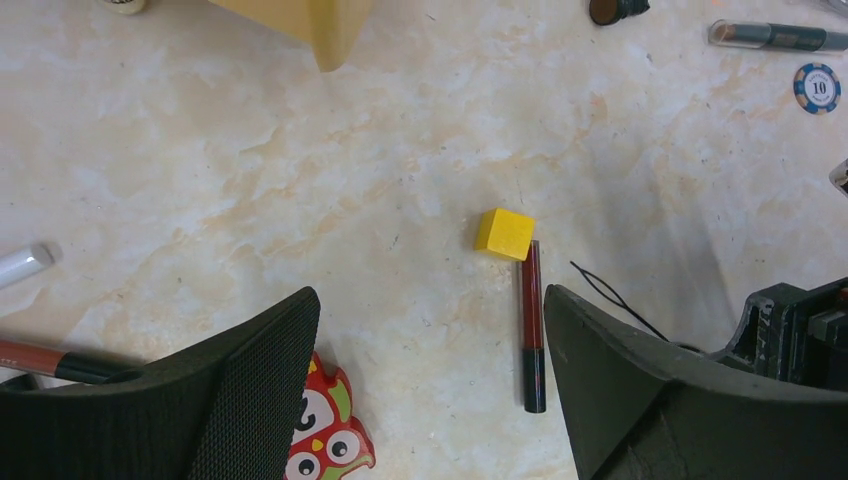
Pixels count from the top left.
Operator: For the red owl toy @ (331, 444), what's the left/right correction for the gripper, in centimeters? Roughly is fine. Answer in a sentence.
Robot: Taken left-right from the claw, the red owl toy @ (331, 444) is located 5 cm left.
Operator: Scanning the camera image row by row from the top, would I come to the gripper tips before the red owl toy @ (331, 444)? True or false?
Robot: True.
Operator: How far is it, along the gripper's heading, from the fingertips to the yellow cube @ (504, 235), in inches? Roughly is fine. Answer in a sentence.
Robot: The fingertips would draw level with the yellow cube @ (504, 235) after a forward move of 3 in.
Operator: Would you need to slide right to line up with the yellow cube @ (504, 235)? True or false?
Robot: true
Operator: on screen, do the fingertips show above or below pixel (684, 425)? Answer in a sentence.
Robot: The fingertips appear above pixel (684, 425) in the photo.
